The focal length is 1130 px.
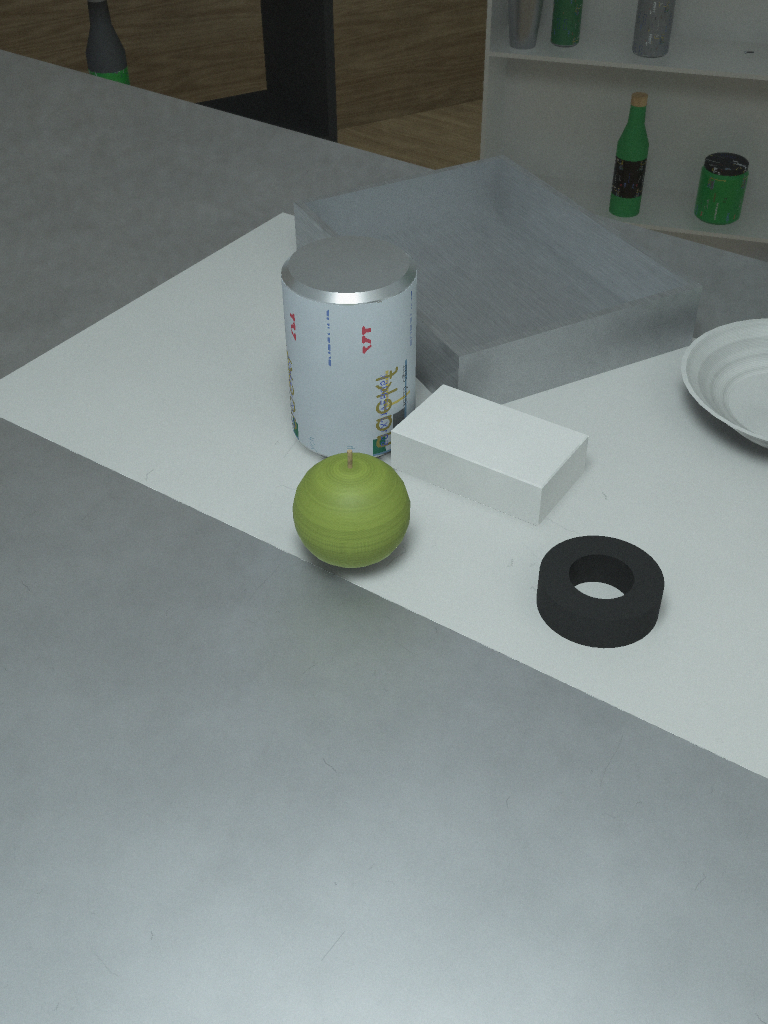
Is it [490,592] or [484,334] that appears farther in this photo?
[484,334]

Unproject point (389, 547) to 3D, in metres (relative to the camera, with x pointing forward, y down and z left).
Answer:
(0.567, 0.018, -0.003)

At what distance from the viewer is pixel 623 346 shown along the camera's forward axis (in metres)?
0.723

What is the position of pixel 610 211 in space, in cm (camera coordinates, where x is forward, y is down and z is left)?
(224.9, -59.9, -45.2)

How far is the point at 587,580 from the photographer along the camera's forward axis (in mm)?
577

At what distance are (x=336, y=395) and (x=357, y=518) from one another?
10.1 centimetres

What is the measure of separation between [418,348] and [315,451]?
0.105 metres

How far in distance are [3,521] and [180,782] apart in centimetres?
21.2

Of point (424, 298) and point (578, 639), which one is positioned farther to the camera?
point (424, 298)

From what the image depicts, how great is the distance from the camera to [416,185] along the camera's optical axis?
860 mm

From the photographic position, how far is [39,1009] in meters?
0.409

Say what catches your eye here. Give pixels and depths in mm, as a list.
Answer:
- can (350, 342): 602 mm

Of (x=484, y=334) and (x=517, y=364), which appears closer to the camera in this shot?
(x=517, y=364)

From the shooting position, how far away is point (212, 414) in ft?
2.282

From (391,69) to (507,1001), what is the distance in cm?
332.8

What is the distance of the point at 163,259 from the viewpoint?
2.798ft

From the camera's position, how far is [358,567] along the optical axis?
579 mm

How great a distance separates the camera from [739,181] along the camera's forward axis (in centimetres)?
214.6
